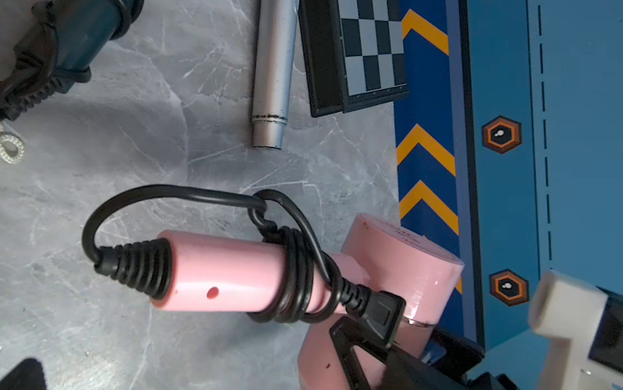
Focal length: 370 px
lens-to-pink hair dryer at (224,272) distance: 16.2 centimeters
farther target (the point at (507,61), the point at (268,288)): The point at (507,61)
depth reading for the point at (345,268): 23.2 centimeters
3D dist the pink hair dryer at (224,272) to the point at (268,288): 2.8 centimeters
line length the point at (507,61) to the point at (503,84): 2.7 centimeters
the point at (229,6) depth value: 30.3 centimeters
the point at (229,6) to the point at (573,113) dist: 44.4 centimeters
